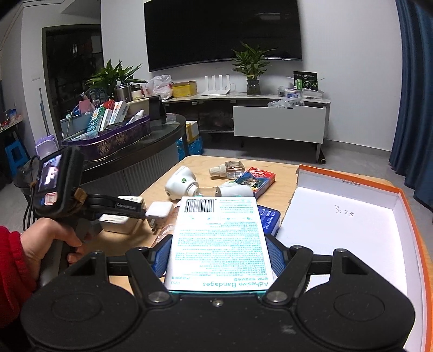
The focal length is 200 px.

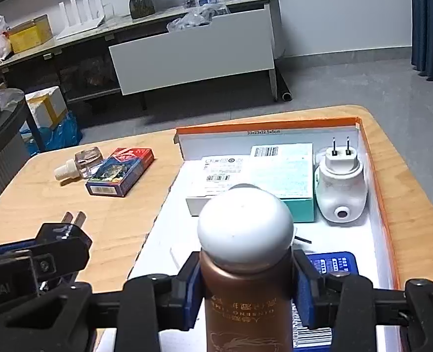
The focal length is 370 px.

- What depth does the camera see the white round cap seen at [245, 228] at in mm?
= 104
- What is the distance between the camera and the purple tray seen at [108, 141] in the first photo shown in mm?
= 448
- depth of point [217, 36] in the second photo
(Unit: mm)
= 1263
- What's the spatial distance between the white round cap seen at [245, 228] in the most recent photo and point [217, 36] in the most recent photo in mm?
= 1268
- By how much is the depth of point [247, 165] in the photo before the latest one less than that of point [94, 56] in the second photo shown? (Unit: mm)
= 948
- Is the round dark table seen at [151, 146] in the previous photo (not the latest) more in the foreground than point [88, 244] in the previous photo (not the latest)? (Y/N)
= N
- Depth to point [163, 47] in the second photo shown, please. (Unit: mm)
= 1290
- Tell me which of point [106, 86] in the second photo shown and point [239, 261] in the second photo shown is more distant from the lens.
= point [106, 86] in the second photo shown
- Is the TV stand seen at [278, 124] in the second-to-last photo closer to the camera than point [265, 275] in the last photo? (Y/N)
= N
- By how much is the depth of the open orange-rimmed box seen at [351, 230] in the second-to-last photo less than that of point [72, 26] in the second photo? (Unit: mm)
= 1297
